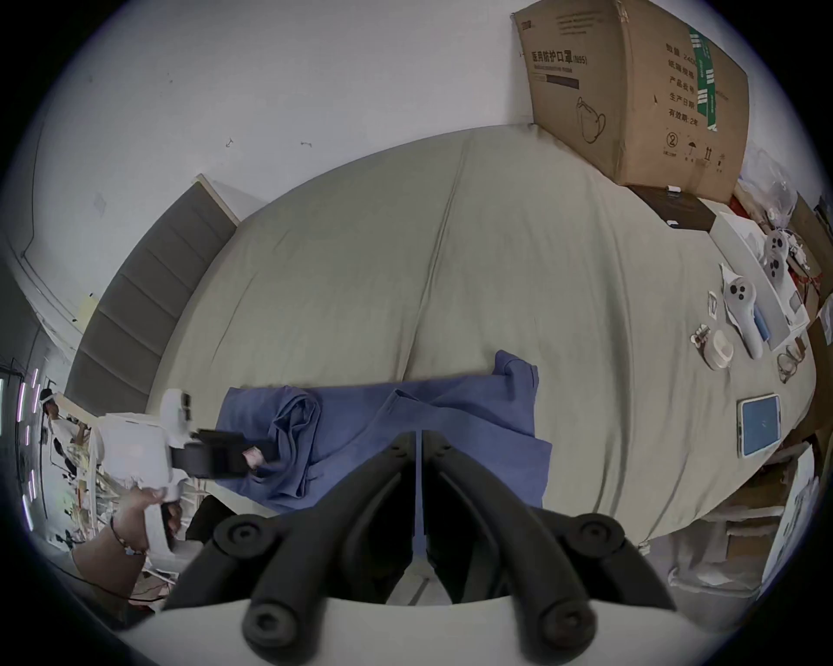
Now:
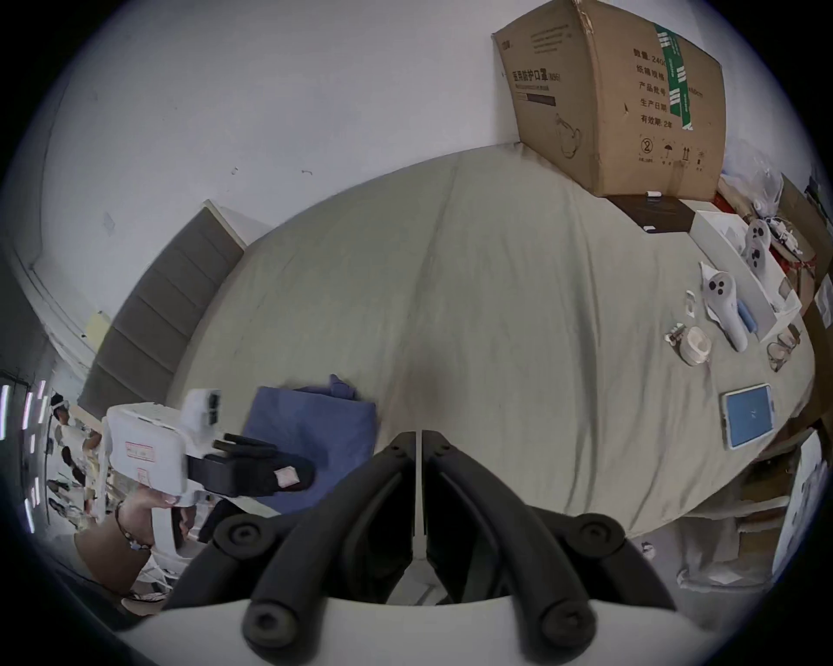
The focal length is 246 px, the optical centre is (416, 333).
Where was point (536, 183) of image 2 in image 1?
[553, 165]
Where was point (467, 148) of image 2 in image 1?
[477, 127]
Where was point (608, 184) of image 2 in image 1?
[630, 173]
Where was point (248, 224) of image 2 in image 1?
[242, 199]
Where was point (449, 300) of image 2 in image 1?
[468, 281]
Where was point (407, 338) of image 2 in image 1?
[420, 323]
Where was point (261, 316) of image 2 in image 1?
[253, 295]
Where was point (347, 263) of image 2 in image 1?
[348, 238]
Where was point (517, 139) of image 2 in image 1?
[531, 120]
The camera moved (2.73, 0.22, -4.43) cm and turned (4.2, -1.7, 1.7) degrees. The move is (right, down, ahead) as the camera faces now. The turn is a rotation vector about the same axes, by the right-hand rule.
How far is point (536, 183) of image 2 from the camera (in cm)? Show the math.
Match in image 1: (553, 165)
Lens distortion: too large to triangulate
Estimated depth ~ 51.0 cm
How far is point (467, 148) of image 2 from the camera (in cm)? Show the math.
Match in image 1: (477, 127)
Lens distortion: too large to triangulate
Estimated depth ~ 83.1 cm
